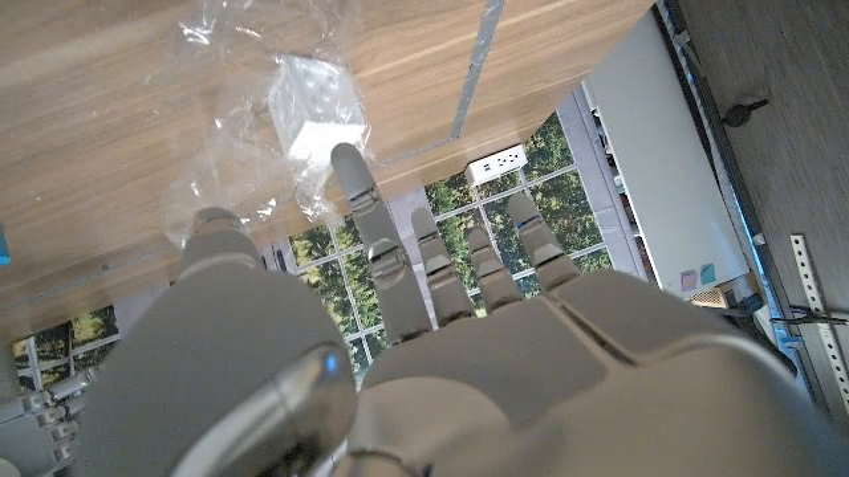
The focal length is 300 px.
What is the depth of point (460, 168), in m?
0.750
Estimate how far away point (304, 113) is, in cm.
22.3
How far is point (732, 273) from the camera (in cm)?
143.5
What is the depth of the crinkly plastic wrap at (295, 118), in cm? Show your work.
Actual span: about 15.3 cm
Edges: (183, 123), (364, 115)
Span in the image = sqrt((364 - 183)^2 + (123 - 115)^2) = 181 px
Distance = focal length * actual span / span in the image = 300 * 15.3 / 181 = 25.4 cm
